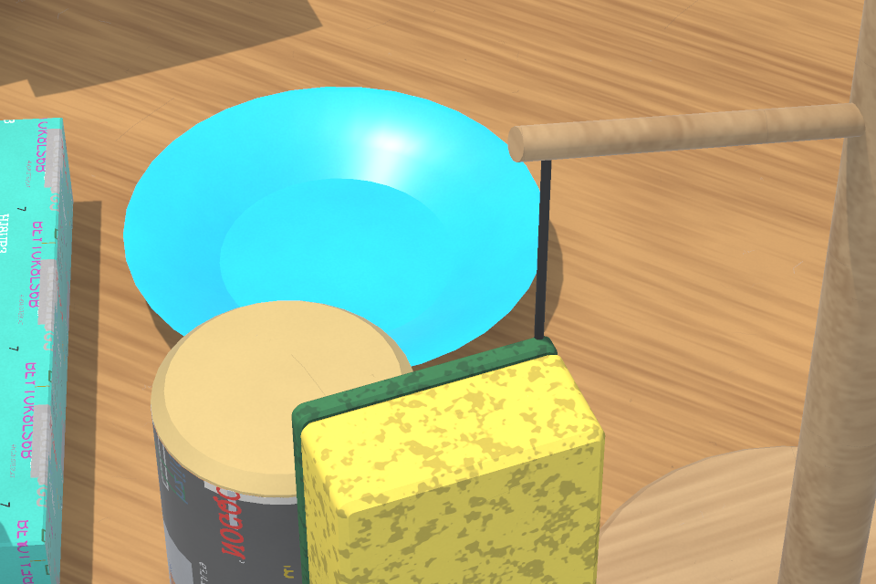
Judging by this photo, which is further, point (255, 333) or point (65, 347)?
point (65, 347)

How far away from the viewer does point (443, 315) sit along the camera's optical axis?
2.909ft

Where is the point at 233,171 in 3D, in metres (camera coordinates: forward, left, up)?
(0.936, 0.073, 0.043)

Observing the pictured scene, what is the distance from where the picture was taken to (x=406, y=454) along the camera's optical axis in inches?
24.62

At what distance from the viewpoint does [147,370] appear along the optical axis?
2.891 feet

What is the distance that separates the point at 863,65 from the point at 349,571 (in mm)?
174

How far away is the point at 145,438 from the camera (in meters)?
0.859

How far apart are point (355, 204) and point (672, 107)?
131 mm

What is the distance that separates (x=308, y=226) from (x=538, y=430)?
0.308 metres

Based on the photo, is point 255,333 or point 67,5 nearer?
point 255,333

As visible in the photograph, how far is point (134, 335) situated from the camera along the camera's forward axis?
0.893 metres

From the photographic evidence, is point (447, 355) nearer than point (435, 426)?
No

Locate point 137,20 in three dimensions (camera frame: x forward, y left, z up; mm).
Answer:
(1013, 116, 105)

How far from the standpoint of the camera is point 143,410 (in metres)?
0.868

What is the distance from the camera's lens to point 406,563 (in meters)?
0.636

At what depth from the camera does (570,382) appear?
0.642m

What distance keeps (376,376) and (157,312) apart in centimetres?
16.4

